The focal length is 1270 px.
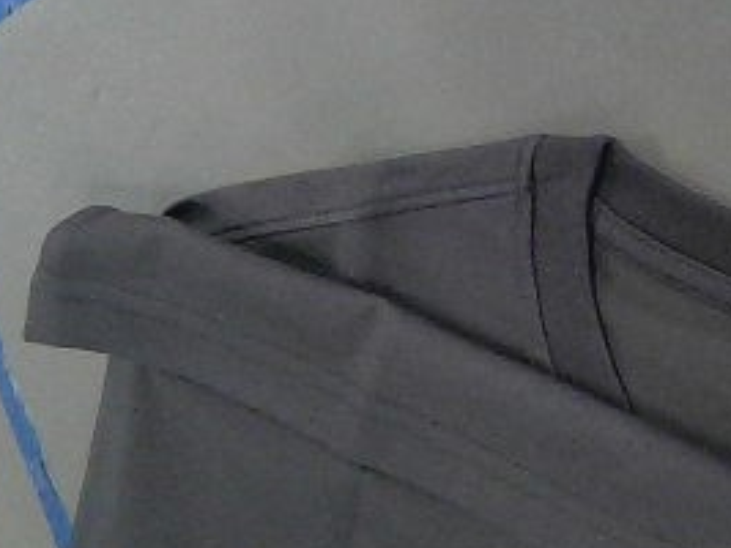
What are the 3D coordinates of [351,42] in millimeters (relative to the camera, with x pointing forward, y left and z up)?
(346, 4, 63)

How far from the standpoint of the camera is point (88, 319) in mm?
408

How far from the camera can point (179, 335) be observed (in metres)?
0.39

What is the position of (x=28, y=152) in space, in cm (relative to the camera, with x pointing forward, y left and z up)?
(41.3, 10.5, 3.9)

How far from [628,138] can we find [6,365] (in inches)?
8.89

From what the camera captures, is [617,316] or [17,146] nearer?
[617,316]

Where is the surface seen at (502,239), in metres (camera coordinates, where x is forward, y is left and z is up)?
(0.329, -0.036, 0.009)

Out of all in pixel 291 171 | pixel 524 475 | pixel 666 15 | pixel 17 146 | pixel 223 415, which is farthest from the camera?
pixel 17 146

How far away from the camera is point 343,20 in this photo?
34.6 cm

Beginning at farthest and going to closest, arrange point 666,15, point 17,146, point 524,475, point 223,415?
point 17,146
point 223,415
point 524,475
point 666,15

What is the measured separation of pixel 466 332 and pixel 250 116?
9.0 cm

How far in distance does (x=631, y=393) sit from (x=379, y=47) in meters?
0.11

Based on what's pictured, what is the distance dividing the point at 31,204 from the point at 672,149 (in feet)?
0.69

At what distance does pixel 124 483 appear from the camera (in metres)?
0.41

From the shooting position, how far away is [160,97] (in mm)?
383

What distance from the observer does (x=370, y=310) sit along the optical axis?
0.35 metres

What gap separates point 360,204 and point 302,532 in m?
0.10

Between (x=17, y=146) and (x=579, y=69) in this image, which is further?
(x=17, y=146)

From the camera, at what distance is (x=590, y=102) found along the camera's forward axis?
313 millimetres

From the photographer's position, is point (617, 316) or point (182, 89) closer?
point (617, 316)

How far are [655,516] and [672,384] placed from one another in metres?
0.03

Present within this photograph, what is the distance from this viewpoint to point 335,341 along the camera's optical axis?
0.36 m

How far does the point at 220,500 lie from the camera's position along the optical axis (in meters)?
0.39
